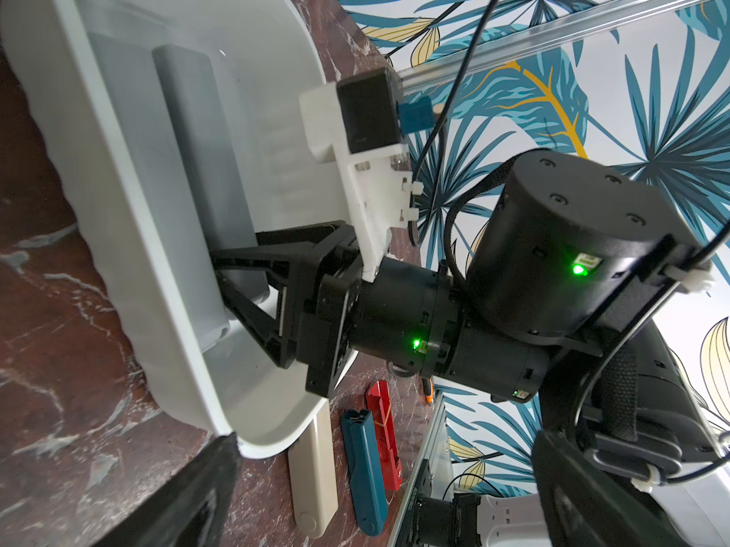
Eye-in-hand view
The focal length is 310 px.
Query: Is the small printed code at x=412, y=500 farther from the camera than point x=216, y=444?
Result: Yes.
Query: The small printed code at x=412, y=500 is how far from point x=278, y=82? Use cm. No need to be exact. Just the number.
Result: 60
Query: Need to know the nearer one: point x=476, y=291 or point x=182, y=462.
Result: point x=476, y=291
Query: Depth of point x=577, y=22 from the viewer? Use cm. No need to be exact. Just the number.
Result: 54
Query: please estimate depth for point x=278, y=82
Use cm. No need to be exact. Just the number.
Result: 24
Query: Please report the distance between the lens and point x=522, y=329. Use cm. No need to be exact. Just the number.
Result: 13
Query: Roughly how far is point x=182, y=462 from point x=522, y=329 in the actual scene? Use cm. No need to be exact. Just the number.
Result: 20
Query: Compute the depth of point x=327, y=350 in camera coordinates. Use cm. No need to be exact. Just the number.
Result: 15
